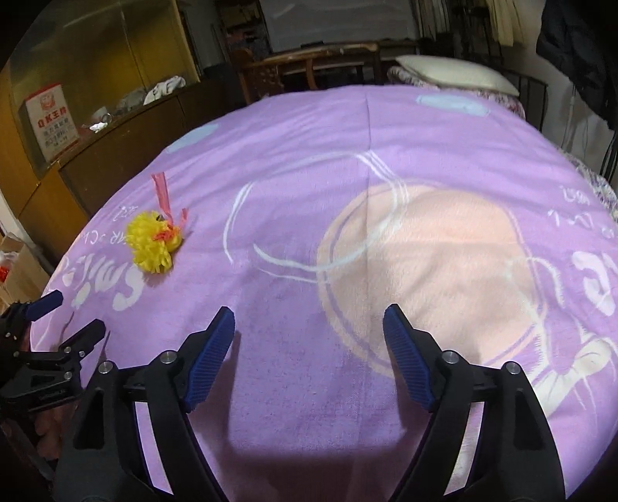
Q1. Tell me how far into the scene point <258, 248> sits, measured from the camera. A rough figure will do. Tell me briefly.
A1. Maybe 0.17 meters.

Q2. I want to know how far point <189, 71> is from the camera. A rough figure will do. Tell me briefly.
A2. Approximately 1.01 meters.

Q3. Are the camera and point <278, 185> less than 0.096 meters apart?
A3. nope

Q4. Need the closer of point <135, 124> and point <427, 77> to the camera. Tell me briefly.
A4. Point <135, 124>, it seems.

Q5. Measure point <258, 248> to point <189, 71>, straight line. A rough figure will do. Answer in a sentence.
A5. It comes to 1.52 meters.

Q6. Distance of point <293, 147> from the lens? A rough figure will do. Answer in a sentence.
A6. Point <293, 147> sits about 0.28 meters away.

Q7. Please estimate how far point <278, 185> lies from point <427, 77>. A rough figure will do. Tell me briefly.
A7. About 1.12 meters.

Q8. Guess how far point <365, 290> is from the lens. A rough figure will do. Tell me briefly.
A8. 0.13 meters, roughly.

